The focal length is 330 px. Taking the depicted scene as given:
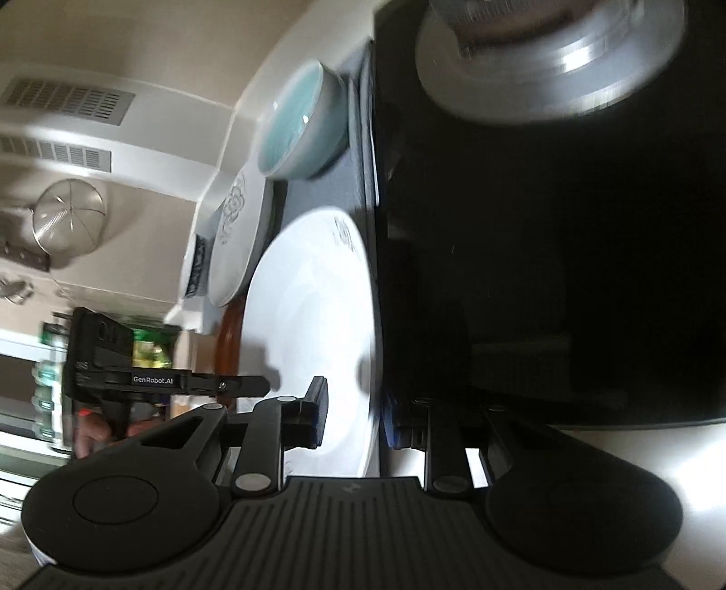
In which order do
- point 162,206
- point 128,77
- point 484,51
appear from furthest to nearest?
point 162,206
point 128,77
point 484,51

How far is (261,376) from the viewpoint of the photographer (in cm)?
28.9

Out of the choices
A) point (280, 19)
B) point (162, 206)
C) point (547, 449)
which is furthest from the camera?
point (162, 206)

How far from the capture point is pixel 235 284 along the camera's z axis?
424 millimetres

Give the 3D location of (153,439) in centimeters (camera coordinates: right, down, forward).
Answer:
(-4.7, 3.2, 6.6)

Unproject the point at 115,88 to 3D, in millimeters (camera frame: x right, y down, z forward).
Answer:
(-431, -389, 407)

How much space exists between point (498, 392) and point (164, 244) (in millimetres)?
646

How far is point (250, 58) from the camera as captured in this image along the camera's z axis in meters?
0.432

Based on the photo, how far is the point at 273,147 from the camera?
316 millimetres

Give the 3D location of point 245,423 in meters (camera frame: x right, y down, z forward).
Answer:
(-0.030, 0.033, 0.087)

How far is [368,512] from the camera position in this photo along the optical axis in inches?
1.96

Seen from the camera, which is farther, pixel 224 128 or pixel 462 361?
pixel 224 128

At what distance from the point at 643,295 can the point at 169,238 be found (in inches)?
27.62

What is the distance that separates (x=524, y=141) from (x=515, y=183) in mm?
23

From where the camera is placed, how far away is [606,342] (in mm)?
95

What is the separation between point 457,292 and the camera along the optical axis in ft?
0.508

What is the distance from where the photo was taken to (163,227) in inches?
23.17

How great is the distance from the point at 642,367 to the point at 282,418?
11.7cm

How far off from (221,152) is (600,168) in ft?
1.920

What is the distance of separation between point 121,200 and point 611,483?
0.745 metres

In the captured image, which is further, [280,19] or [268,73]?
[268,73]

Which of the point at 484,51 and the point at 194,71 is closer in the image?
the point at 484,51

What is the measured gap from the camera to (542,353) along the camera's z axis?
11.6 centimetres
